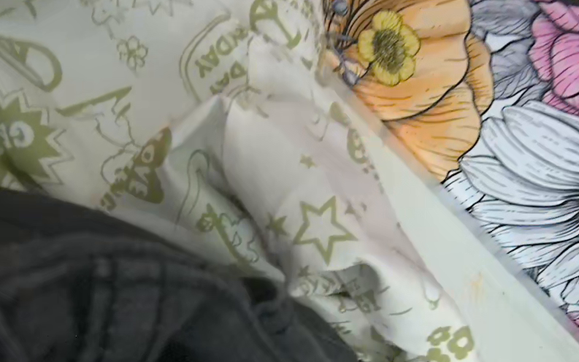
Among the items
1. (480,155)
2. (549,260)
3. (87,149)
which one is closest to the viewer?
(87,149)

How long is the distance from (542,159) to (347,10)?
224 mm

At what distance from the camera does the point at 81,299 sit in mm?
74

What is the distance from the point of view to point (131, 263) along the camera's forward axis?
0.08m

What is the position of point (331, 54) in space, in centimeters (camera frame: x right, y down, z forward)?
(4.3, -10.9, 49.3)

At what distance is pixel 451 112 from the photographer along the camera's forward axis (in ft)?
1.55

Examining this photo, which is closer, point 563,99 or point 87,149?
point 87,149

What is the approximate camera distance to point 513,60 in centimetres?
41.6

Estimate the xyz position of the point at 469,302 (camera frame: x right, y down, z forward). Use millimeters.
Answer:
(176, 111, 451)

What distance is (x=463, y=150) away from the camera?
0.49m

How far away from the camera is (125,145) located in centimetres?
26.0

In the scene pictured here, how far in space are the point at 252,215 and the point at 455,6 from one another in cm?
28.9

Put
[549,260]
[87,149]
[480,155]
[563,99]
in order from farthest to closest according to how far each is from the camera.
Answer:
[549,260]
[480,155]
[563,99]
[87,149]

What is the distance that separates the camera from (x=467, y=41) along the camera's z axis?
425mm

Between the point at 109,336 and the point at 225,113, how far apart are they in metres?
0.14

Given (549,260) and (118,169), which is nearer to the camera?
(118,169)

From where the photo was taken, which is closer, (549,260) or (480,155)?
(480,155)

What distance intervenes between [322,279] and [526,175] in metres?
0.35

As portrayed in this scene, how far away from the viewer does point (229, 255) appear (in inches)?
8.94

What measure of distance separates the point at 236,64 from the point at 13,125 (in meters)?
0.10

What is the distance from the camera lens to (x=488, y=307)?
46.3 centimetres

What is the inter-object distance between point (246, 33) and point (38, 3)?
0.312ft

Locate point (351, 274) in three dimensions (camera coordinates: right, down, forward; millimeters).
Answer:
(27, 38, 208)
